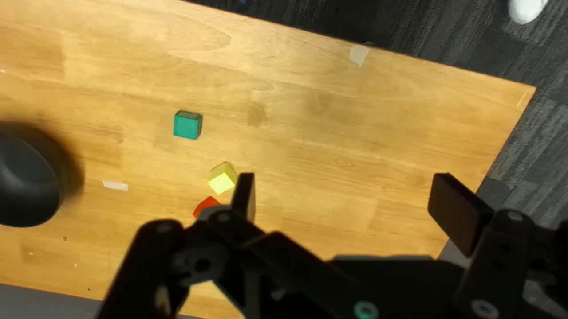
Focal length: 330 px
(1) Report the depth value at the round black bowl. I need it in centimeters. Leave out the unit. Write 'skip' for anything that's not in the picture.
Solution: 53.7
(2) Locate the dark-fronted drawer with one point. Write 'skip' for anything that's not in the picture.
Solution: skip
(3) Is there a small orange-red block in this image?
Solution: yes
